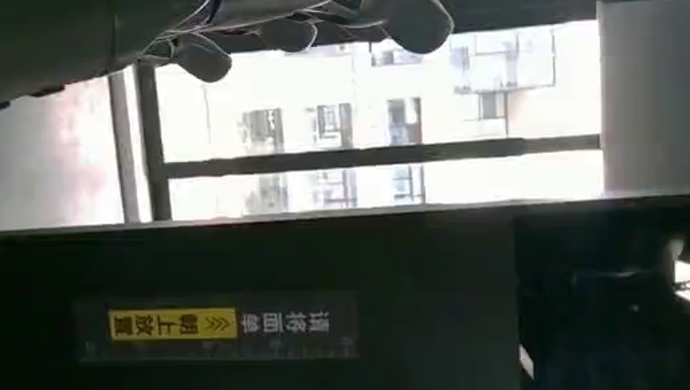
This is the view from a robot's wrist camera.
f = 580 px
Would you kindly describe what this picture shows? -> The picture shows a dark panel with an upside-down Chinese label in front of a bright window, through which a pale building can be seen, with gripper fingers along the top edge.
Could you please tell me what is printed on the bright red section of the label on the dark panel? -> That section is yellow, with black Chinese characters.
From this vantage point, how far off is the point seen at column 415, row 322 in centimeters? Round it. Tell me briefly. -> Maybe 38 centimetres.
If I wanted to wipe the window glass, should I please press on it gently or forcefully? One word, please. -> Gently
